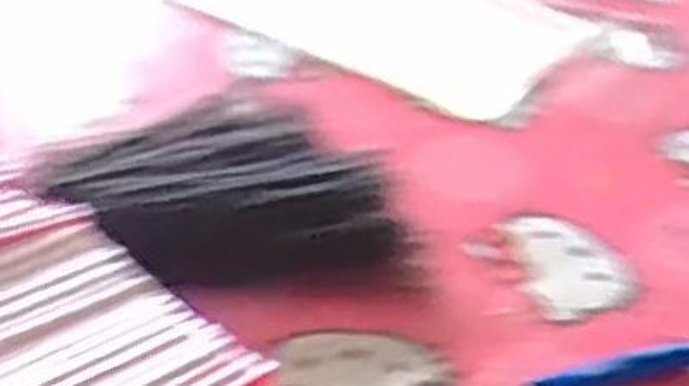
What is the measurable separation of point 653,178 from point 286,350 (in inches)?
10.55

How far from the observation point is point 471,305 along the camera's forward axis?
0.559m

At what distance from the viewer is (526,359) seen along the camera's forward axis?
53.3cm

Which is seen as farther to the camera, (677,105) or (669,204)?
(677,105)

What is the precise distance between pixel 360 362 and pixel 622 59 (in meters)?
0.381

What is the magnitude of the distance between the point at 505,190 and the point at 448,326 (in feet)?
0.393

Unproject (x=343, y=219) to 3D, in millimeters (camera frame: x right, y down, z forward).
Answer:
(-1, 13, 560)

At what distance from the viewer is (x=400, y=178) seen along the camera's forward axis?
594 mm

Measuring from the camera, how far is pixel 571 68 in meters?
0.752

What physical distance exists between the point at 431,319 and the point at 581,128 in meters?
0.222

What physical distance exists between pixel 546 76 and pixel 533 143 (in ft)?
0.250

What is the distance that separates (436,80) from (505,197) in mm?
426

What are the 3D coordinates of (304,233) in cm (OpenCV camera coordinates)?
(-2.0, 2.0, 55.3)

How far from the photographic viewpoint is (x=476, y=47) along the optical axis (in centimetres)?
96.2

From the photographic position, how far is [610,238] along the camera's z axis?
2.021 ft

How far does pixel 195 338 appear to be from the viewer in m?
0.404

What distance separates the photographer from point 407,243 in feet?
1.871

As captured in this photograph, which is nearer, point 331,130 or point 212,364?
point 212,364

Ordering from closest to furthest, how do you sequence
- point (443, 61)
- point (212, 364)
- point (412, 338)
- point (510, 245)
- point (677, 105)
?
point (212, 364)
point (412, 338)
point (510, 245)
point (677, 105)
point (443, 61)

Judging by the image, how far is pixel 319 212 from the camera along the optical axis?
55.7 centimetres

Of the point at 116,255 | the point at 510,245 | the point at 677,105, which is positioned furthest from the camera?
the point at 677,105

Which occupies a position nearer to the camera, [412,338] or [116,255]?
[116,255]

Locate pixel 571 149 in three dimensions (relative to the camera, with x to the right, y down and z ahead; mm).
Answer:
(135, -26, 690)
